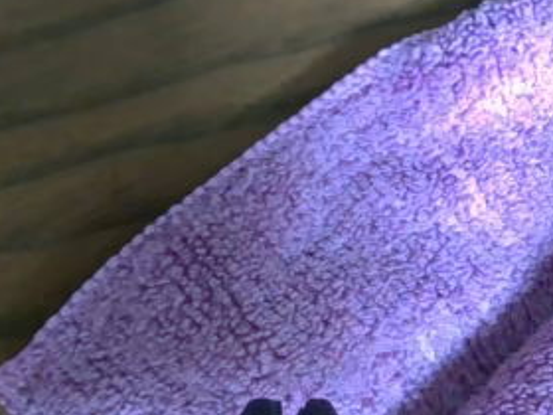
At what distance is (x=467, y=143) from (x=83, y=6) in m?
0.082

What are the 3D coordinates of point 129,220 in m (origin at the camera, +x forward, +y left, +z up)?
(0.123, 0.028, -0.002)

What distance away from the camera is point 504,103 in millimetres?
136

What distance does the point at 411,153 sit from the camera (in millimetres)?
132

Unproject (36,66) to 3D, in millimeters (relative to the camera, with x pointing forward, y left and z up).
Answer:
(119, 45, 26)

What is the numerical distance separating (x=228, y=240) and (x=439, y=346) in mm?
49

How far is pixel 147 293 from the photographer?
0.390 ft

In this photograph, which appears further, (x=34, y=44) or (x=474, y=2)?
(x=474, y=2)

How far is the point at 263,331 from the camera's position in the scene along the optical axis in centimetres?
12.3

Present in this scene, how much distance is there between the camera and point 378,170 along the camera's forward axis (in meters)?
0.131

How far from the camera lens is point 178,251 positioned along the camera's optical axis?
4.76 inches

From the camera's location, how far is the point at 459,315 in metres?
0.133

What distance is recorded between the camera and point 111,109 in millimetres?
122

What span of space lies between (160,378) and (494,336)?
70 mm

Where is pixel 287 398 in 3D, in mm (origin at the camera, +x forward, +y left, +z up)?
(122, -2, -36)

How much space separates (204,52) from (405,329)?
2.70 inches

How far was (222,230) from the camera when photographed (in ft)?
0.403

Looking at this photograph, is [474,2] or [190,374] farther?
[474,2]

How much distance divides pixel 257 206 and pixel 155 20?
0.041 meters
